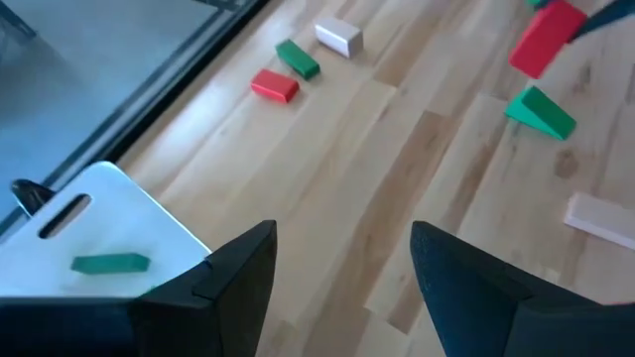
distance camera the green wedge at x=542, y=112
I need it in millimeters. A rough figure will do.
It's about 333mm away.
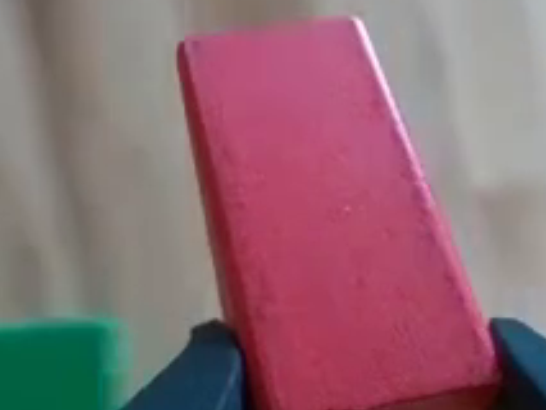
distance camera the red block at x=329, y=229
I need it in millimeters. A rough figure will do.
It's about 106mm away.
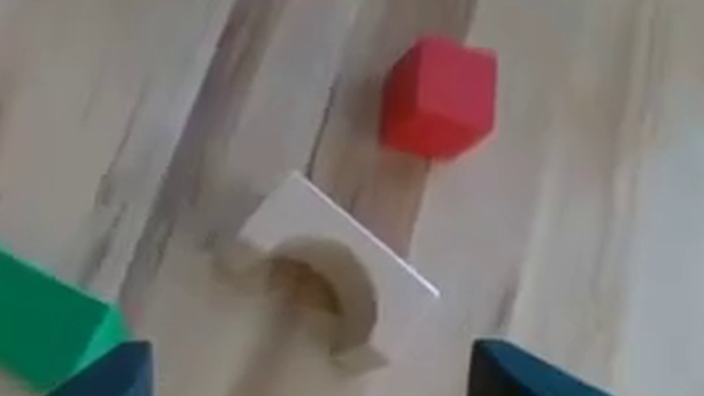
distance camera the surface at x=346, y=394
I need it in millimeters. A rough figure will do.
It's about 282mm away.
